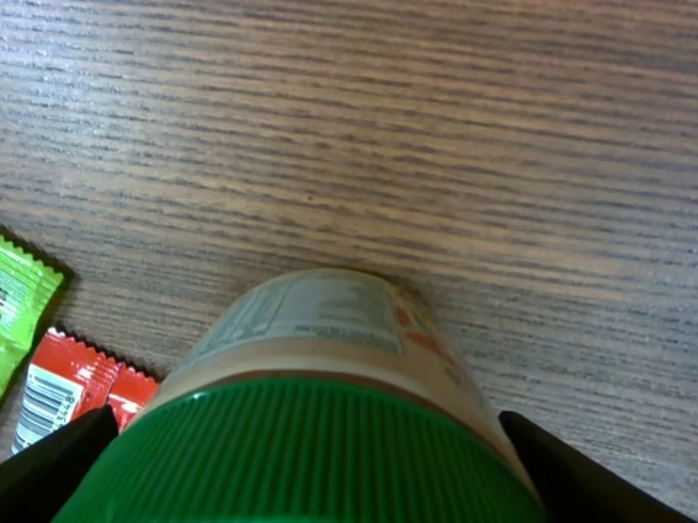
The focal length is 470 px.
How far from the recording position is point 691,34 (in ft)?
0.344

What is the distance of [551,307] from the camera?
118mm

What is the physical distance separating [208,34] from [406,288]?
2.99 inches

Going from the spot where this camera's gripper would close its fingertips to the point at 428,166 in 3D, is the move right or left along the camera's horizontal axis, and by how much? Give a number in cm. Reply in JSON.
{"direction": "right", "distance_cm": 2.7}

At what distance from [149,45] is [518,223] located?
9.6cm

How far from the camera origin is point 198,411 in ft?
0.205

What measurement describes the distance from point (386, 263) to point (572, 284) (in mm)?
44

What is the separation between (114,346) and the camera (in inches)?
4.83

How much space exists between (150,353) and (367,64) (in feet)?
0.300

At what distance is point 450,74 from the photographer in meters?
0.107

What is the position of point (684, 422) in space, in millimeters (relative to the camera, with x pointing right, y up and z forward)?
(82, -40, 124)

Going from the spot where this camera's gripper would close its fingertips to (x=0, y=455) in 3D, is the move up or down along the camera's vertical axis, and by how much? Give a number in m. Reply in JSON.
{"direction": "down", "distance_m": 0.024}

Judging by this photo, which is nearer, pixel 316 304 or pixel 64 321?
pixel 316 304

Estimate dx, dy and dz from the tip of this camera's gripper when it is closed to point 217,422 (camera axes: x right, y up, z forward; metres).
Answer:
(-0.008, 0.014, -0.035)

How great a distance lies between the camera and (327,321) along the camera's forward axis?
3.31 inches

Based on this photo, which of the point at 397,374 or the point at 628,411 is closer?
the point at 397,374

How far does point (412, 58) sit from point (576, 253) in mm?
59

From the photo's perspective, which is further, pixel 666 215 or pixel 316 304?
pixel 666 215

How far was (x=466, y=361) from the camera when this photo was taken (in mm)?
121

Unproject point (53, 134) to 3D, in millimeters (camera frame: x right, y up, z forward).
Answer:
(-74, 32, 111)

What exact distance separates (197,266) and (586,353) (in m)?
0.099

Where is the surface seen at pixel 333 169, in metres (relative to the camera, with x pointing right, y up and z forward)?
(-0.004, 0.022, 0.112)

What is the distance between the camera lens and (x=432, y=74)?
0.351ft

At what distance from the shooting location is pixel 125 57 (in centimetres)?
10.7

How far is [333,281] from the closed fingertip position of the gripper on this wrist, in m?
0.033
